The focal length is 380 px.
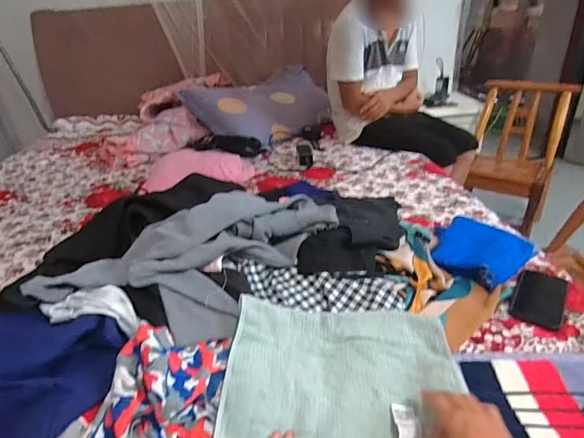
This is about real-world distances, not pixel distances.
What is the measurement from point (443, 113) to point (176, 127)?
1269mm

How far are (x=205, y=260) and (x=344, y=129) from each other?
41.41 inches

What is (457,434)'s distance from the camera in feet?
1.300

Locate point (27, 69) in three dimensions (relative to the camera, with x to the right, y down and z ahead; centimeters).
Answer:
(-124.2, -70.2, 179.3)

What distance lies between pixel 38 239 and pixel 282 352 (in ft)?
2.674

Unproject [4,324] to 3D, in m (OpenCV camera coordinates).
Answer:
(-0.366, 0.134, 0.486)

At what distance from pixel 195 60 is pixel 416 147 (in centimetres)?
110.6

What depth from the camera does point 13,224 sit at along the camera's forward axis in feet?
3.582

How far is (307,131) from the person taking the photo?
1.657 meters

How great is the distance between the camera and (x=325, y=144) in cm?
155.6

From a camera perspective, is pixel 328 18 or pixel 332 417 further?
pixel 328 18

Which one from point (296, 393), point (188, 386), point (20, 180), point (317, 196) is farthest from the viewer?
point (20, 180)

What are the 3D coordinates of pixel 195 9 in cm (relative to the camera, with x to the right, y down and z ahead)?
(-42.7, -93.1, 169.3)

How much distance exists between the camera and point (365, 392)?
1.712 feet

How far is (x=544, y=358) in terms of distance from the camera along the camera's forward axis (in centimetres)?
54.7

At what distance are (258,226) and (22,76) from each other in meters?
1.751

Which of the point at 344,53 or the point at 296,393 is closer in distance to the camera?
the point at 296,393

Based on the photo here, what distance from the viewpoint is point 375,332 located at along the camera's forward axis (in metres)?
0.591

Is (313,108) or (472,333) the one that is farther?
(313,108)

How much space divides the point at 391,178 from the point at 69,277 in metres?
0.966

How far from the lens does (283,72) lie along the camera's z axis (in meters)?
1.795

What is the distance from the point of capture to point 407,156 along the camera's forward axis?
4.554 ft

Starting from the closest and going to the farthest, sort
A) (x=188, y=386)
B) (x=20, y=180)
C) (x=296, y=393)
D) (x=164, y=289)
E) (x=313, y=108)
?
(x=188, y=386) → (x=296, y=393) → (x=164, y=289) → (x=20, y=180) → (x=313, y=108)
